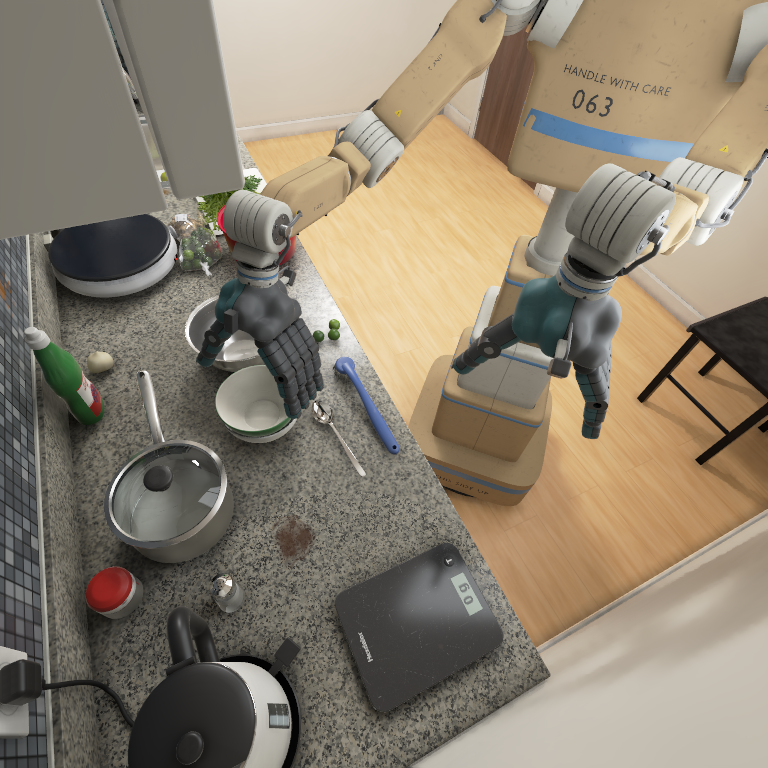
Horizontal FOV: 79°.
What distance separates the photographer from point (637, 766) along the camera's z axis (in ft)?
0.70

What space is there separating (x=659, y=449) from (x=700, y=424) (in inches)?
10.89

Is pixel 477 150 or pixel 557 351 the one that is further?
pixel 477 150

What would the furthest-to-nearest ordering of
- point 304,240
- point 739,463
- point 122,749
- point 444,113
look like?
point 444,113 > point 304,240 > point 739,463 > point 122,749

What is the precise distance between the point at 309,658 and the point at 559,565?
1236mm

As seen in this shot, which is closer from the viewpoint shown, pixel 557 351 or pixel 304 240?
pixel 557 351

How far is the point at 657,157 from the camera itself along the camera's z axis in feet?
2.79

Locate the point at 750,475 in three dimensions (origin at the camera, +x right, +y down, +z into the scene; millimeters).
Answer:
(1525, 381, 1930)

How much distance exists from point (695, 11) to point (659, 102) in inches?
4.80

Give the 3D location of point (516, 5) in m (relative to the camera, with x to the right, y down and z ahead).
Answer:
(0.219, -0.627, 0.768)

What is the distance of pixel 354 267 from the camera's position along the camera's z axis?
2558 millimetres

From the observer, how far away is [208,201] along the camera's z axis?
1328mm

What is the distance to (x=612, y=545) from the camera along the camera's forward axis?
5.599 feet

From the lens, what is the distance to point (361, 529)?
805 mm

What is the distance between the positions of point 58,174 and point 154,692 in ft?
1.76

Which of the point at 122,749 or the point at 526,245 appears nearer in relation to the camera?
the point at 122,749

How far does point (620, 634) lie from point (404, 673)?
349mm

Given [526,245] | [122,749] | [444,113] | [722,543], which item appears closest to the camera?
[122,749]

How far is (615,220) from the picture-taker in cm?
42.1

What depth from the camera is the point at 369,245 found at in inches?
105.78

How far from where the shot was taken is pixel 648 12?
0.73m

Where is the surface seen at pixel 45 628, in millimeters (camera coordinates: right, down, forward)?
(-433, 313, 594)

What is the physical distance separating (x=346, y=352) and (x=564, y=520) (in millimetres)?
1195
